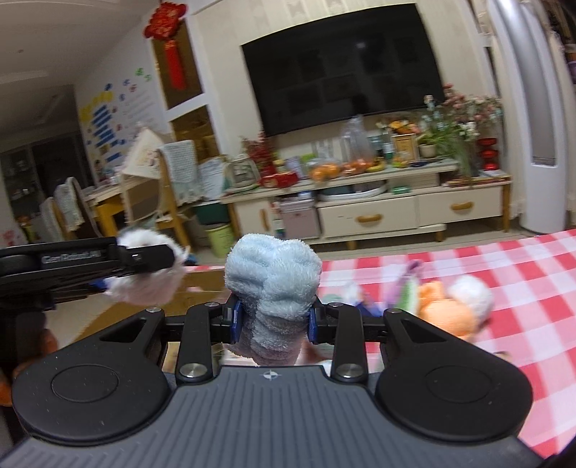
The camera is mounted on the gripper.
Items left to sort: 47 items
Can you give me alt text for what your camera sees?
A black robot gripper holds a pale fluffy cloth above a pink-and-white checked surface in a living room.

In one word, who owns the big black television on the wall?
Unknown

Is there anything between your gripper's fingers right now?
Yes, a bunched-up, pale bluish-grey fluffy cloth is between them.

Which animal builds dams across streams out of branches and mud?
The beaver

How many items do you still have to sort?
I still have 47 items to sort.

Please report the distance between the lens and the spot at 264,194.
Roughly 1.55 meters.

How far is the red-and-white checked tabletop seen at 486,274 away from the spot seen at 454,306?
Roughly 0.17 meters.

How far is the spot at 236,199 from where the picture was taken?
It's about 1.64 meters away.

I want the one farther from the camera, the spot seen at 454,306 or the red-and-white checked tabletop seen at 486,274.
The red-and-white checked tabletop is farther.

